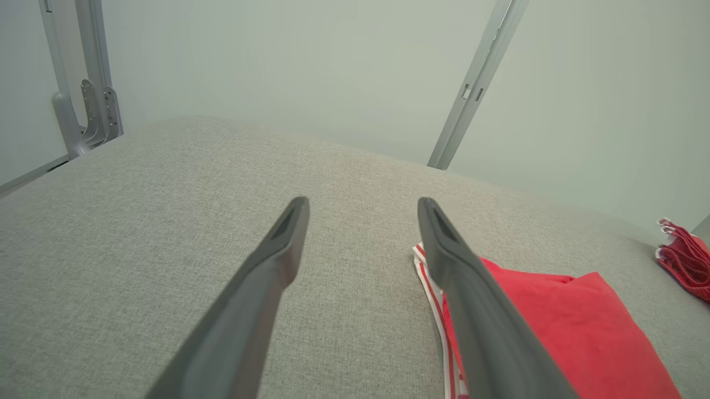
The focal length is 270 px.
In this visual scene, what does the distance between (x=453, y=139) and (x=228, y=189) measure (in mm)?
629

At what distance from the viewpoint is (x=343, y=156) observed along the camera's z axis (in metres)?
0.430

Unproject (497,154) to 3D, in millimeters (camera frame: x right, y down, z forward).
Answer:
(405, -108, 767)

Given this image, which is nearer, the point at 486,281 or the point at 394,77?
the point at 486,281

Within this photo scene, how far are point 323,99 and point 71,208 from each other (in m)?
0.572

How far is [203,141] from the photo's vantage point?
1.225ft

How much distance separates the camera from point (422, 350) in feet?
0.675

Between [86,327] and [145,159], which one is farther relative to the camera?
[145,159]

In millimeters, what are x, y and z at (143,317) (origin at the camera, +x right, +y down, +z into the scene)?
(-141, 84, 176)

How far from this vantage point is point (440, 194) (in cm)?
40.4

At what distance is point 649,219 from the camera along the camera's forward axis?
82.8cm

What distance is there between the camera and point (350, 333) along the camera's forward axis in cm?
20.2

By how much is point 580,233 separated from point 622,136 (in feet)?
1.673

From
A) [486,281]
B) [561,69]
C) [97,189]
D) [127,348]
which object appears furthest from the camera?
[561,69]

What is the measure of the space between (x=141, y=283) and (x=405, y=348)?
20.1 centimetres

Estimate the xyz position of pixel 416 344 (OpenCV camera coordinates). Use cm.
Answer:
(4.8, 11.8, 20.8)

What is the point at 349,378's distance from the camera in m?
0.179

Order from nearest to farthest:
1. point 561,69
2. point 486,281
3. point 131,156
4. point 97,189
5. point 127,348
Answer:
1. point 486,281
2. point 127,348
3. point 97,189
4. point 131,156
5. point 561,69

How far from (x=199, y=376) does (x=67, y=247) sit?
0.240 metres

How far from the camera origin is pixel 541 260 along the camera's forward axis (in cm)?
33.0

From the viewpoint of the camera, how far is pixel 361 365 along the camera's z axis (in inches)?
7.38

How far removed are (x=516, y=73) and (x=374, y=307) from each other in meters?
0.682
